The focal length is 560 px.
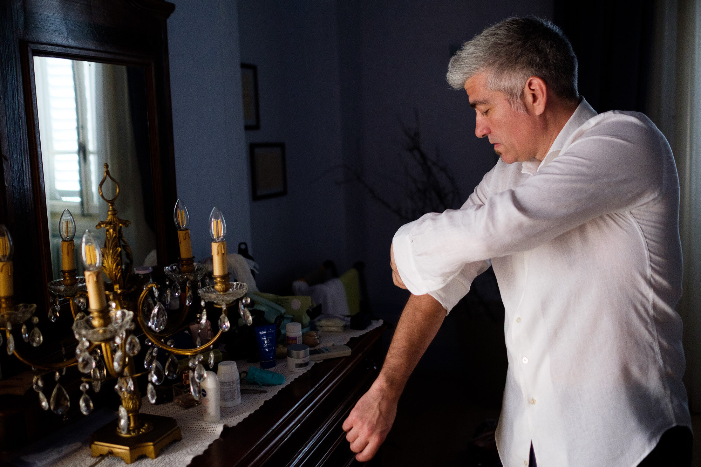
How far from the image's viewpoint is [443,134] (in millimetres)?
4000

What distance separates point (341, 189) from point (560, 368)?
312cm

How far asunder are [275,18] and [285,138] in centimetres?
75

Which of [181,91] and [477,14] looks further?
[477,14]

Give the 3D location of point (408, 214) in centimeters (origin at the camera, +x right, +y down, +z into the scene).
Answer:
(43, -14, 415)

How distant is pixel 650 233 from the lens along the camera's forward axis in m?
1.14

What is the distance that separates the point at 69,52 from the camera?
1571 mm

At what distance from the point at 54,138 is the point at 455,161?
2929 millimetres

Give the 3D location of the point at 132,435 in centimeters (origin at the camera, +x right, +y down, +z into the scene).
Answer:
(-51, 47, 131)

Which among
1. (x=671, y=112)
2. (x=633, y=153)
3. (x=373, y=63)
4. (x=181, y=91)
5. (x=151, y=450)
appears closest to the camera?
(x=633, y=153)

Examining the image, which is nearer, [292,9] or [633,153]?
[633,153]

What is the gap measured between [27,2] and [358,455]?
1.39 m

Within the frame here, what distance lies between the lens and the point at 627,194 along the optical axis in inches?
42.7

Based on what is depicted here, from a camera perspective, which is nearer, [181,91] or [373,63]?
[181,91]

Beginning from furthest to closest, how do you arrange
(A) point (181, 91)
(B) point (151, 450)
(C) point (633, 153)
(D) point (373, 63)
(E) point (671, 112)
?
(D) point (373, 63), (E) point (671, 112), (A) point (181, 91), (B) point (151, 450), (C) point (633, 153)

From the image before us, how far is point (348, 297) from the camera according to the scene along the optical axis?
350cm

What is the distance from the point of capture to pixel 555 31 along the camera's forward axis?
1.29m

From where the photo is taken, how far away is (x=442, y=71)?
392 centimetres

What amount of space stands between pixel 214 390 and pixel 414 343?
1.74 feet

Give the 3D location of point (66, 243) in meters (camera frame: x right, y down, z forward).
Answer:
(-0.67, 0.02, 1.32)

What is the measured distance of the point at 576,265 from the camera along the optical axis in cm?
120

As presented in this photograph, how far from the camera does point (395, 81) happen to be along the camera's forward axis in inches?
160

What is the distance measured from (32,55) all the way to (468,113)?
2972 millimetres
